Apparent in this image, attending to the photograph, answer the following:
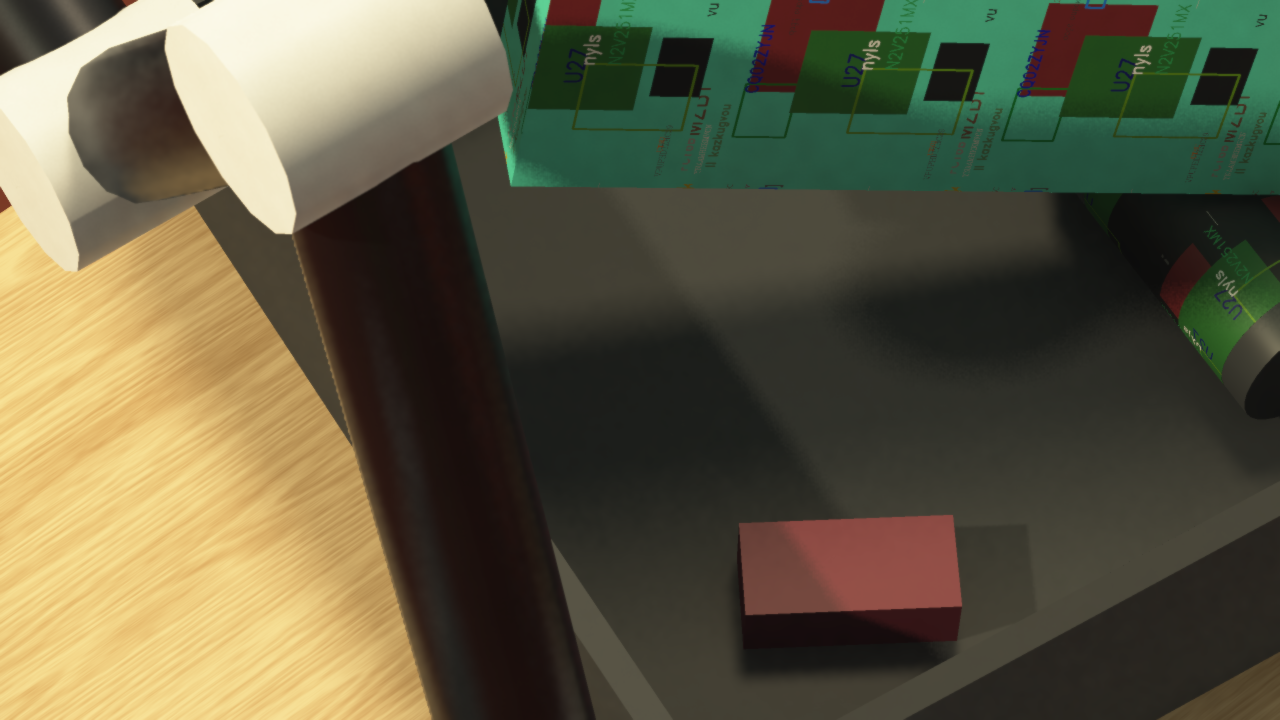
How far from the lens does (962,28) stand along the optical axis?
164.7 cm

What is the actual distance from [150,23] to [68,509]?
33.6 cm

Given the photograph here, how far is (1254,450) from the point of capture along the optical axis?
5.779ft

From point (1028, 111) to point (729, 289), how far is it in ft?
0.551

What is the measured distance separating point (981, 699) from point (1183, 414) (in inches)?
8.70

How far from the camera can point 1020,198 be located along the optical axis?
1821 mm

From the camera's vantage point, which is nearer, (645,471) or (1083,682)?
(1083,682)

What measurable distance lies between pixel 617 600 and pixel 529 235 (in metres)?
0.167

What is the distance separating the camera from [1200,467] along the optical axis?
5.765ft

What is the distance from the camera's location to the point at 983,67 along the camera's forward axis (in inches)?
65.52

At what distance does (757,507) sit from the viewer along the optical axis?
5.728 ft

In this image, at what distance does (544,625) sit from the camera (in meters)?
1.415

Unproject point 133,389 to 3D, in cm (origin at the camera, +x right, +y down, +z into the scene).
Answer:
(-19.6, 1.1, 177.4)

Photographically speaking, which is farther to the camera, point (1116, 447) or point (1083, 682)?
point (1116, 447)

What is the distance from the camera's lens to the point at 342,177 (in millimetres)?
1252

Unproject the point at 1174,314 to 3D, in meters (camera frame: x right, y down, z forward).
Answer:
(0.205, -0.017, 1.759)
